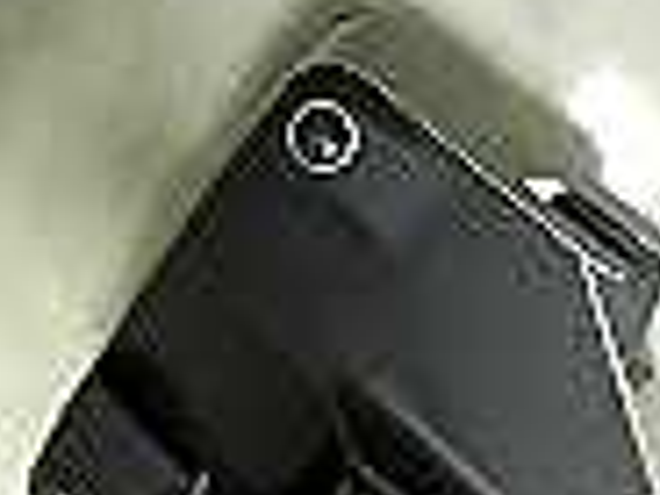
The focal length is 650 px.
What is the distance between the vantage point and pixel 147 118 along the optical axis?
2.755ft

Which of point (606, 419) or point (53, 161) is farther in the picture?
point (53, 161)

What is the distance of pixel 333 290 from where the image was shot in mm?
519

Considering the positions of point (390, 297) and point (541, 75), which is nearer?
point (390, 297)

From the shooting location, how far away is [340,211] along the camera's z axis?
499 millimetres

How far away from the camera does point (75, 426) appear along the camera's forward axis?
2.192 feet

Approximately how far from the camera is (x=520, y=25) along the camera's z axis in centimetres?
68.2

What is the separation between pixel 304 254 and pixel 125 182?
1.513 ft

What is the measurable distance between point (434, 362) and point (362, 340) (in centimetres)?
5.8

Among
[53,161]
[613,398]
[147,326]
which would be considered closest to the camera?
[613,398]

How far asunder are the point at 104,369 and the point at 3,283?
1.540ft

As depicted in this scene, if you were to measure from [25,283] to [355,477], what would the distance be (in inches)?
28.16

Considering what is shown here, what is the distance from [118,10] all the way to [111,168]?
21.1 centimetres

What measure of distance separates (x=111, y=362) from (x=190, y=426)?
0.357ft

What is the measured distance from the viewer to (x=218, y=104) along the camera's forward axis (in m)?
0.800

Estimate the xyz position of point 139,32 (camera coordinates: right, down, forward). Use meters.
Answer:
(-0.239, -0.272, 0.800)

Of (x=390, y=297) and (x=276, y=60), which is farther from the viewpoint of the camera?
(x=276, y=60)

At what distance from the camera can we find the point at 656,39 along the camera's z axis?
2.160 ft

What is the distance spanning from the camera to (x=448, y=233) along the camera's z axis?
474mm

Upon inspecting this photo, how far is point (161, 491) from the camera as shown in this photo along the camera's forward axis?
0.642m

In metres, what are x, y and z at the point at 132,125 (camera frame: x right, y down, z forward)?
(-0.262, -0.163, 0.849)

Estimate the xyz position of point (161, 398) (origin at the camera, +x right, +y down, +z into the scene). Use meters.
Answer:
(-0.172, 0.154, 0.660)

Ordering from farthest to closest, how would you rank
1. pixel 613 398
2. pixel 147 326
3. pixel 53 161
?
pixel 53 161 > pixel 147 326 > pixel 613 398
